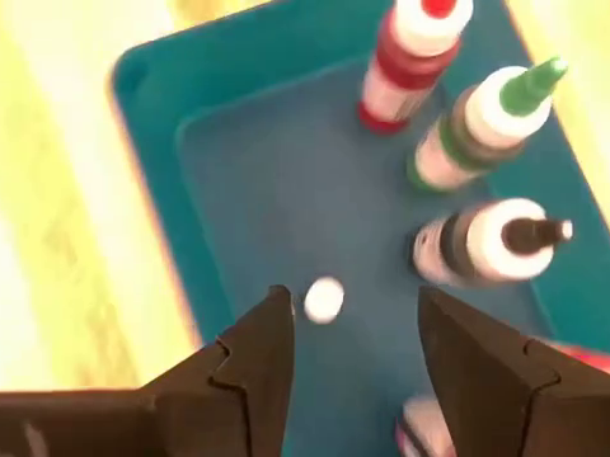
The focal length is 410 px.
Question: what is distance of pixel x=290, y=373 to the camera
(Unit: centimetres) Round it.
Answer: Estimated at 9 cm.

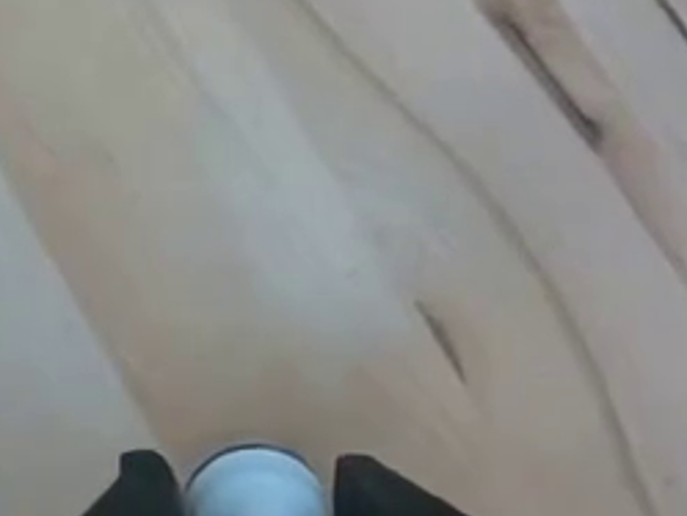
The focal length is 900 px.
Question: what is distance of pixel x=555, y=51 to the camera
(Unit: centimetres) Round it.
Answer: Estimated at 15 cm.

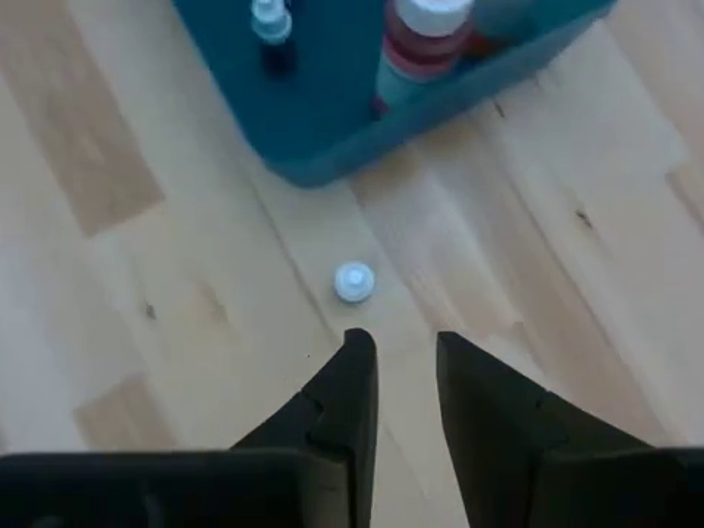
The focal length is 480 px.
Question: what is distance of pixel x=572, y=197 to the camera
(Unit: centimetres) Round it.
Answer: Estimated at 25 cm.

